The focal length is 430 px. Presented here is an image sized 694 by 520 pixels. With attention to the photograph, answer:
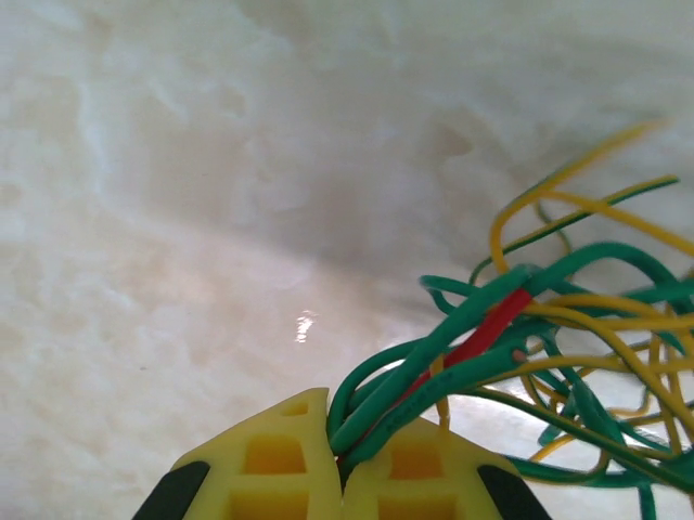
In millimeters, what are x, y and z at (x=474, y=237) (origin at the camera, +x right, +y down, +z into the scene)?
(38, -7, 121)

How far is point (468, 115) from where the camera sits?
11.4 centimetres

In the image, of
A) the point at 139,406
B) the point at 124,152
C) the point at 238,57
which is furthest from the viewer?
the point at 139,406

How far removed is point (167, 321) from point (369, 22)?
0.403 feet

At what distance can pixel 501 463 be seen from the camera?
65mm

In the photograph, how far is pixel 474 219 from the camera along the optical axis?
120mm

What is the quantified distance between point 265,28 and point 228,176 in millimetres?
45

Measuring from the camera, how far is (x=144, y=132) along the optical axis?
14.5cm

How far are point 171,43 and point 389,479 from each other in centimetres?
13.9

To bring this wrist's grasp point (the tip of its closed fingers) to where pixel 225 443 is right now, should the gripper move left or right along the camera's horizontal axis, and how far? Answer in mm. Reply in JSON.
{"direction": "left", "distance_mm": 20}

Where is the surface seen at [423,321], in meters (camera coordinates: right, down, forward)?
(0.026, 0.018, 0.131)

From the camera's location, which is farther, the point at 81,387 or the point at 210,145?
the point at 81,387

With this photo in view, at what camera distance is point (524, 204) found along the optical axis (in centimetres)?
11.5

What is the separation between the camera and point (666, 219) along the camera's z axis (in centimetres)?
10.6

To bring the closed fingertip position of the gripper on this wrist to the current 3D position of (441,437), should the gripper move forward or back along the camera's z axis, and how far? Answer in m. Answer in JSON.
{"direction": "back", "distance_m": 0.021}

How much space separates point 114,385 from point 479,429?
145mm

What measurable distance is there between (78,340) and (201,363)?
0.060m

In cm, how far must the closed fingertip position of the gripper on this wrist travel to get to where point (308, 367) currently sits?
5.5

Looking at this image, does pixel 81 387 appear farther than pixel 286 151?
Yes

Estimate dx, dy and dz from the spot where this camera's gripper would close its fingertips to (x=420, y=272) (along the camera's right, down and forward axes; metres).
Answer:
(0.023, -0.032, 0.034)

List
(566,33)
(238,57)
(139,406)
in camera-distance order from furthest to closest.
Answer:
(139,406), (238,57), (566,33)

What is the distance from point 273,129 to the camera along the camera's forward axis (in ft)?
0.429

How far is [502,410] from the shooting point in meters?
0.130

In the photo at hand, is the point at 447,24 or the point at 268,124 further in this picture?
the point at 268,124

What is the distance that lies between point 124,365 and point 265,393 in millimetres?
64

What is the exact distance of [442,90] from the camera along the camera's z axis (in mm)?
114

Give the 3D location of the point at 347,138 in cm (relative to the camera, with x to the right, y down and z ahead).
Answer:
(0.2, -3.7, 12.5)
